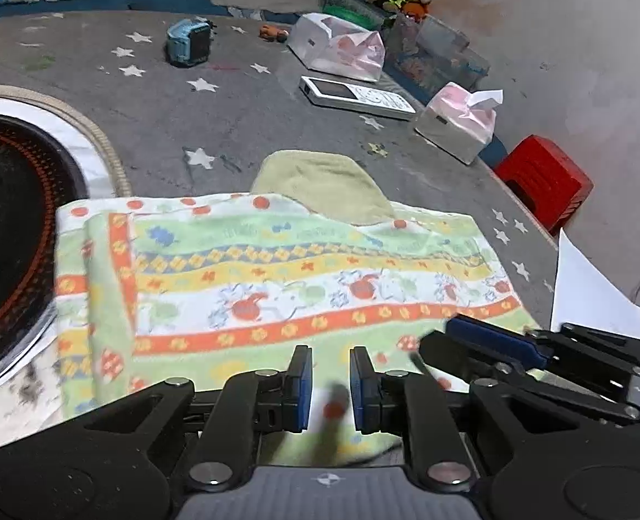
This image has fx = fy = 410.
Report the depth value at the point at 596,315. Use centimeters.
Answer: roughly 39.2 centimeters
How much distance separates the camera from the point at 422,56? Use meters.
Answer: roughly 1.616 meters
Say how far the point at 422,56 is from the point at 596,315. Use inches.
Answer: roughly 61.7 inches
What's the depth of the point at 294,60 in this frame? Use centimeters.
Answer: roughly 49.4 centimeters
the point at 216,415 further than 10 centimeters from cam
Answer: no
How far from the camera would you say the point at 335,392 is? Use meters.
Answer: roughly 0.180 meters
